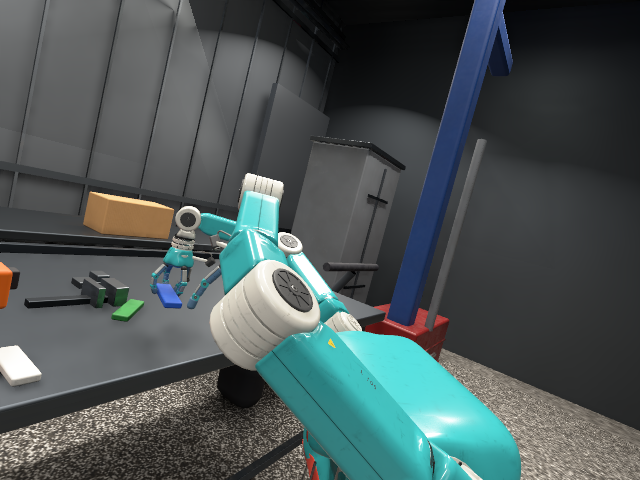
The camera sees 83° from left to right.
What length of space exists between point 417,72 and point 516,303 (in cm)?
326.4

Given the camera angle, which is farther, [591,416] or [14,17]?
[591,416]

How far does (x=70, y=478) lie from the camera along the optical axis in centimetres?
146.3

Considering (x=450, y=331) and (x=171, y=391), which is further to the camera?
(x=450, y=331)

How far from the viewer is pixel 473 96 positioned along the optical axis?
2565 millimetres

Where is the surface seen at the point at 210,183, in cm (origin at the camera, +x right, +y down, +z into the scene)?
(-130.7, -67.5, 432.7)

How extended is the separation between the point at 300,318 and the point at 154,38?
12.893 feet

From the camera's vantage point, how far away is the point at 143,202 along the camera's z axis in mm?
2446

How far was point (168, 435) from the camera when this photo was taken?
1840 millimetres

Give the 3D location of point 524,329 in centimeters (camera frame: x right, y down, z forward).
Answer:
(230.0, 100.6, 407.5)

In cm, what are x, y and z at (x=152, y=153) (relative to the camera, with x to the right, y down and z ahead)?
(-169.3, -87.4, 366.2)

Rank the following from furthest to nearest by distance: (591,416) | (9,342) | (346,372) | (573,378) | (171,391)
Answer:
1. (573,378)
2. (591,416)
3. (171,391)
4. (9,342)
5. (346,372)

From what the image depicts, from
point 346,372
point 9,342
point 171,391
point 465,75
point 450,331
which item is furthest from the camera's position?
point 450,331

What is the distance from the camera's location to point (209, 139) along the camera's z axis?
13.653 feet

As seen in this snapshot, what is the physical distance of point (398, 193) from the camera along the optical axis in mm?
4999

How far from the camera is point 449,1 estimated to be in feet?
14.700

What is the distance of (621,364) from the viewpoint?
3.603 meters

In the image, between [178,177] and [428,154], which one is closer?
[178,177]

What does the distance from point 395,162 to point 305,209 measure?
114.1cm

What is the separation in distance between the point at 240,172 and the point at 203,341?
3.885 m

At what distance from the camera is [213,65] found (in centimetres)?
393.4

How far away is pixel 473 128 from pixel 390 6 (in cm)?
203.8

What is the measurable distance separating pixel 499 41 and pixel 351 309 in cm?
248.3
